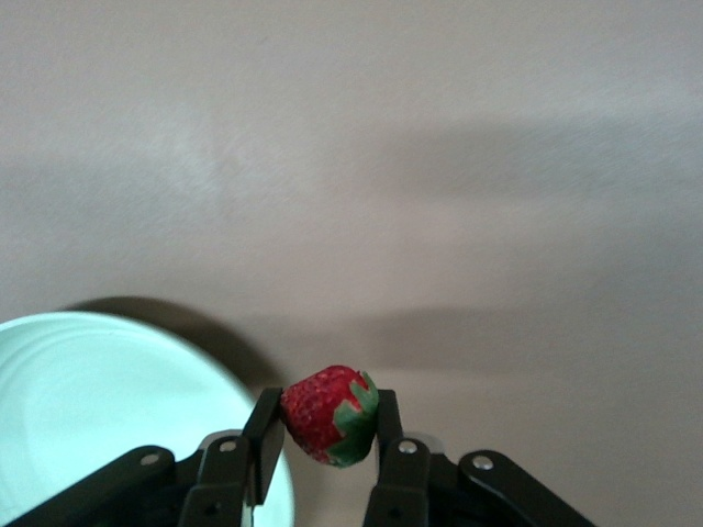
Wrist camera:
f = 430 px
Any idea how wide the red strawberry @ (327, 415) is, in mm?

31 mm

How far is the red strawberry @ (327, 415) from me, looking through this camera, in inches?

5.2 in

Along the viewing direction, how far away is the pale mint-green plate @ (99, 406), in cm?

23.2 cm

